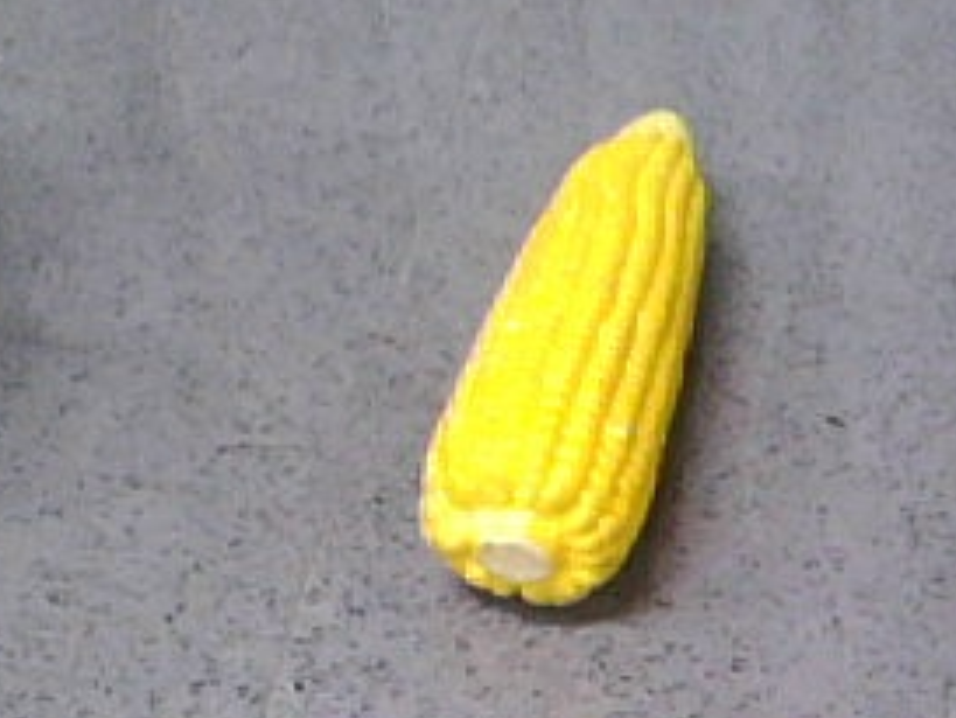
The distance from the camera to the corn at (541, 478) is 15 in.
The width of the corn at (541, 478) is 2 in.
